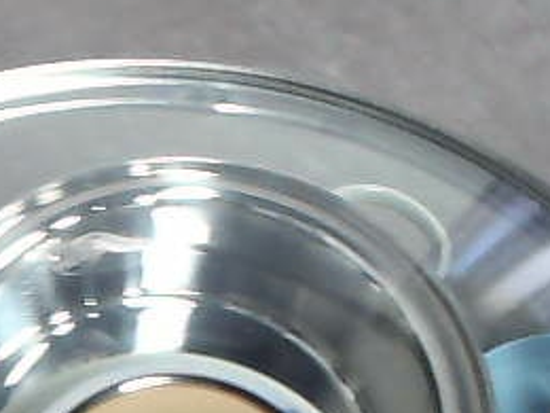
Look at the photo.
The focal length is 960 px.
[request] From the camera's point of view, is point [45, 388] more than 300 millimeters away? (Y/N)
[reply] N
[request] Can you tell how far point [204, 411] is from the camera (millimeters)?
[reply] 111 millimeters
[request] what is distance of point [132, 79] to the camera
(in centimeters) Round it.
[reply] 22 centimeters
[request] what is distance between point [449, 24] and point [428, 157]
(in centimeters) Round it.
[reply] 59 centimeters
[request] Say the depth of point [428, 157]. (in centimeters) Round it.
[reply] 22 centimeters
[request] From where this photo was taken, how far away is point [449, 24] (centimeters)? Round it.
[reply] 79 centimeters
